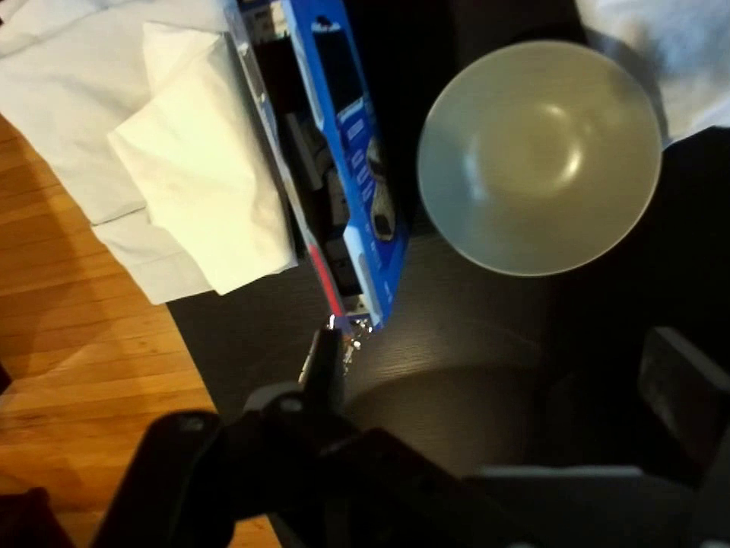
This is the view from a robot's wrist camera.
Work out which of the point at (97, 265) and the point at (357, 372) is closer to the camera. the point at (357, 372)
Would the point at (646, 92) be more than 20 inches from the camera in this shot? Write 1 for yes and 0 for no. 0
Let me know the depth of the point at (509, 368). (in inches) ~20.6 inches
